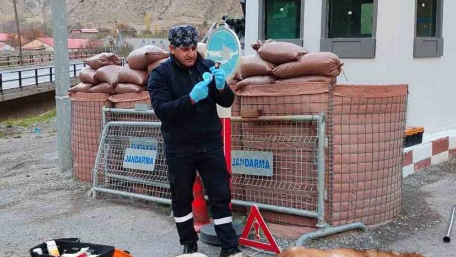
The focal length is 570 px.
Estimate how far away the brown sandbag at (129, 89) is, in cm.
696.1
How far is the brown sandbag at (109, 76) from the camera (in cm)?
730.1
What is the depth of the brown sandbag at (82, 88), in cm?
757.4
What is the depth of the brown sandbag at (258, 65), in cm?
569.1
